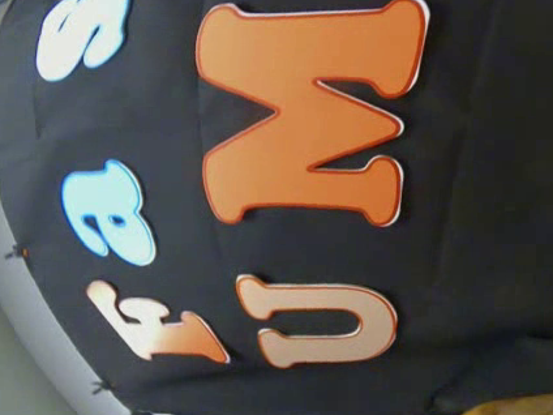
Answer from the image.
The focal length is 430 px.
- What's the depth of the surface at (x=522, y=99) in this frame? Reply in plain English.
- In this image, the depth of the surface at (x=522, y=99) is roughly 0.47 meters.
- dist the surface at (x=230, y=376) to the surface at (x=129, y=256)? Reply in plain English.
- Taking depth into account, the surface at (x=230, y=376) and the surface at (x=129, y=256) are 0.41 meters apart.
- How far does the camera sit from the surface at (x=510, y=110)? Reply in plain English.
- The surface at (x=510, y=110) lies at roughly 0.48 meters from the camera.
